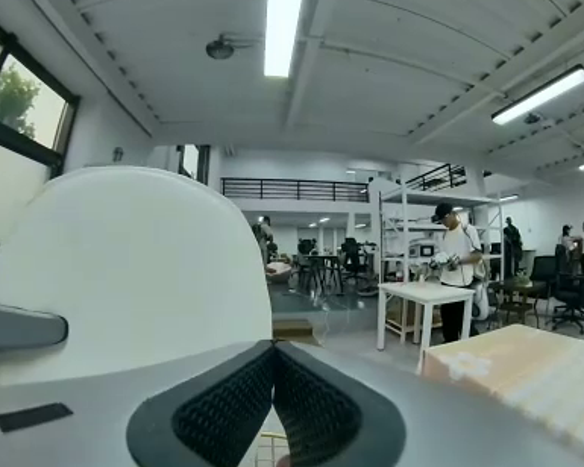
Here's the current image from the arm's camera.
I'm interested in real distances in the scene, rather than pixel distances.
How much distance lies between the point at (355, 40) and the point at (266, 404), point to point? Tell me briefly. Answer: Around 2.30 m, point to point.
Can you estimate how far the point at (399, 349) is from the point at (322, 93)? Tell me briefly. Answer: Looks like 2.98 m.
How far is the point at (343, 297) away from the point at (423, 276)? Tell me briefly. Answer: Roughly 1.87 m.
